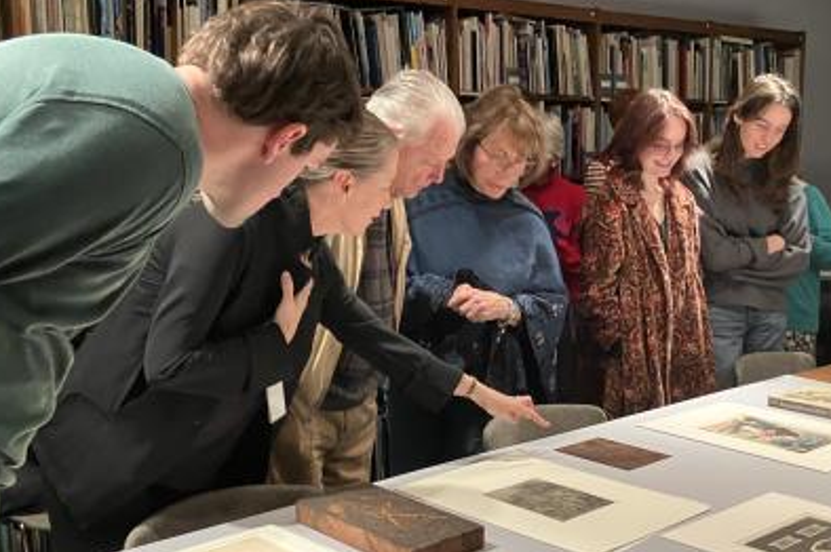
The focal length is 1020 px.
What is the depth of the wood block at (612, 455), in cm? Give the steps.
Edges: (557, 450), (668, 458)
True size ~ 21.1 cm
Size in pixels = sqrt((668 - 557)**2 + (458 - 450)**2) = 111 px
Depth = focal length * true size / size in pixels = 1020 * 21.1 / 111 = 193.9 cm
